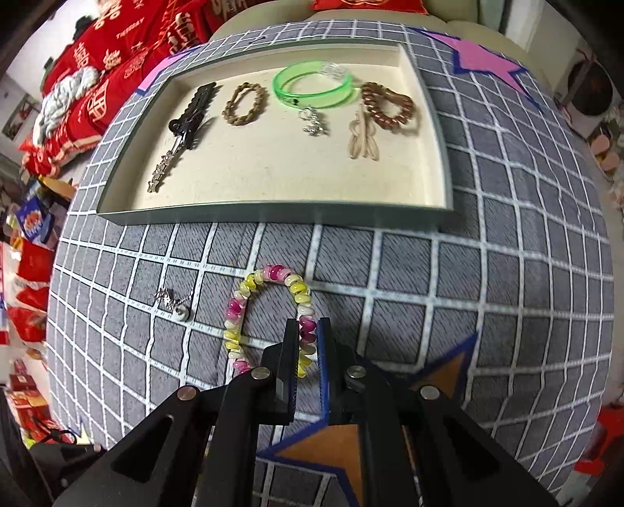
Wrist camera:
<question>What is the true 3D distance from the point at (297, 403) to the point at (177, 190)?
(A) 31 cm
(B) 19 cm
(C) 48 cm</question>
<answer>B</answer>
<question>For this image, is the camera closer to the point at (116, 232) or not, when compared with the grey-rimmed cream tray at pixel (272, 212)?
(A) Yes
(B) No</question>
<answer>B</answer>
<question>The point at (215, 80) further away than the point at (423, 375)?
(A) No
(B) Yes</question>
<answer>B</answer>
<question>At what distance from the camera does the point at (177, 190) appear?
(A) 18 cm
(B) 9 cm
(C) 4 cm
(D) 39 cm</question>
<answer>A</answer>
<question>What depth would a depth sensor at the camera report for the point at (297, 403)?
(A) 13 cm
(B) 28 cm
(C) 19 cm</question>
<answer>A</answer>
